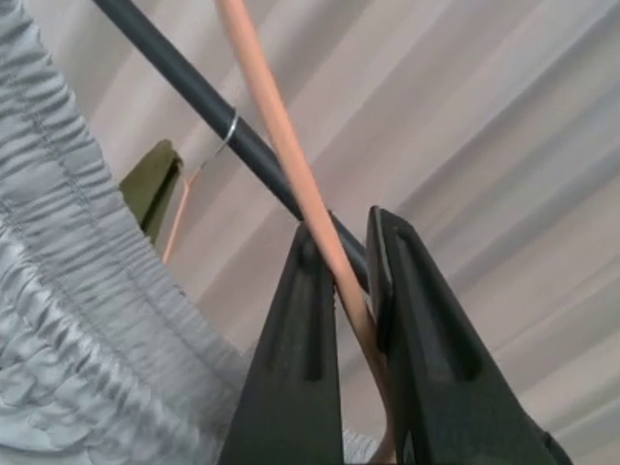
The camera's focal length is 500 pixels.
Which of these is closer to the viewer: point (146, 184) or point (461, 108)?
Point (146, 184).
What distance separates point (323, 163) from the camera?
110.1 centimeters.
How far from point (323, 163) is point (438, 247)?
31.0 centimeters.
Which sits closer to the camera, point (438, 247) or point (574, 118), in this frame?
Point (574, 118).
